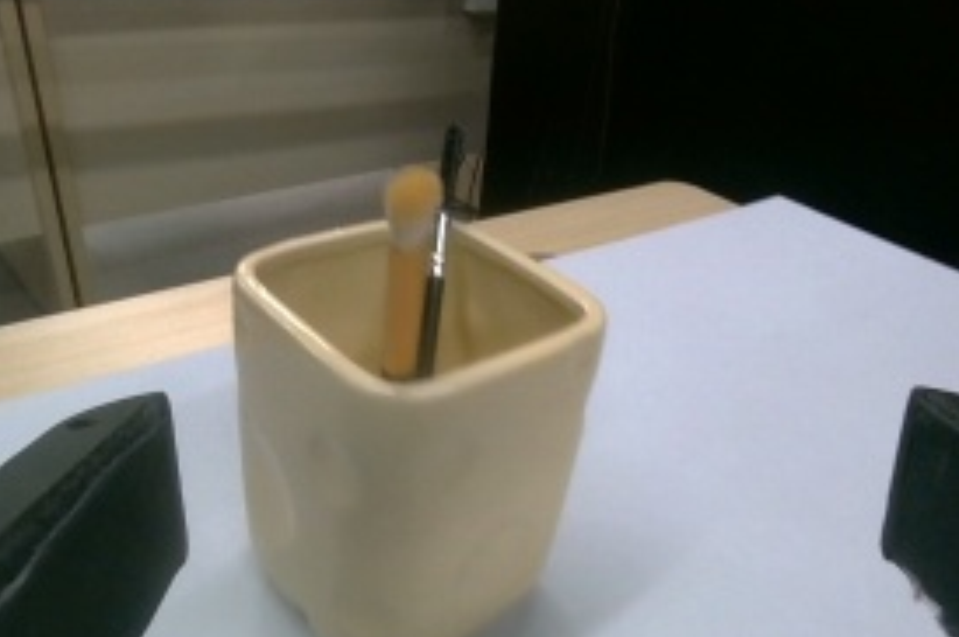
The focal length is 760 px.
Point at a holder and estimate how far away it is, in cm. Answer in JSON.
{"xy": [414, 456], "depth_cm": 17.4}
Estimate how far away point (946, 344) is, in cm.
44.7
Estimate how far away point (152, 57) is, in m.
1.30
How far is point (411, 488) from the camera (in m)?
0.18
